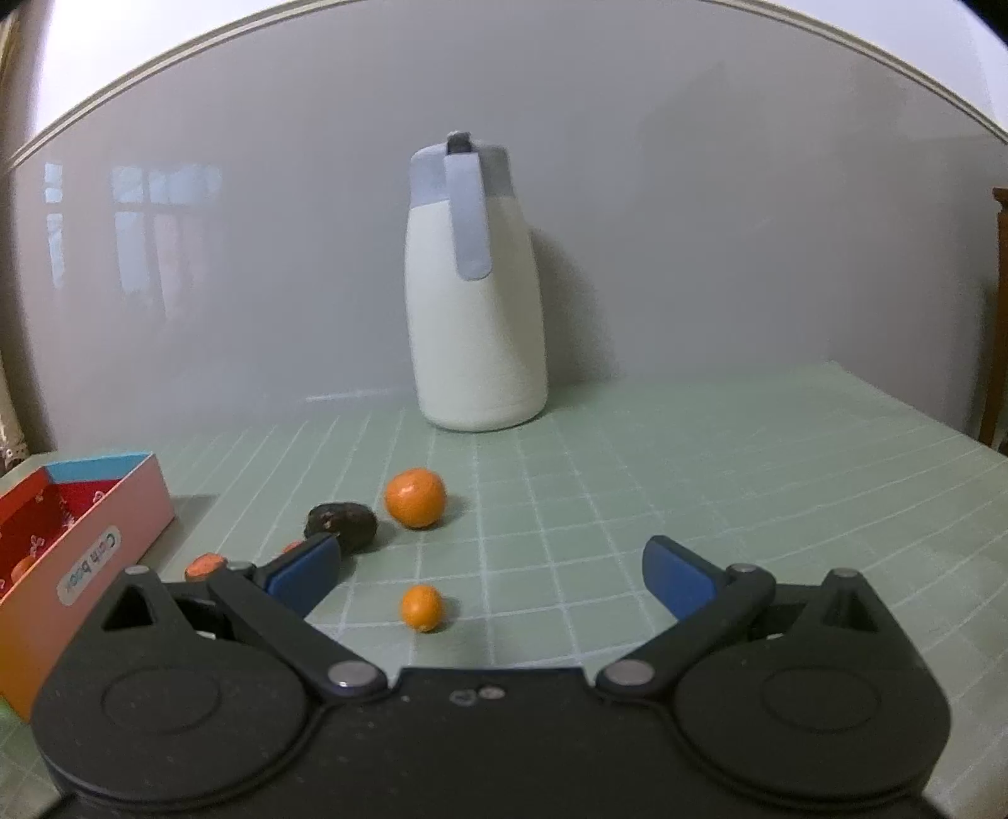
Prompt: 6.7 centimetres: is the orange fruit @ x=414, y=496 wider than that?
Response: No

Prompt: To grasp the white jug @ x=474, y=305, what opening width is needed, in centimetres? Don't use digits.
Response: Twelve centimetres

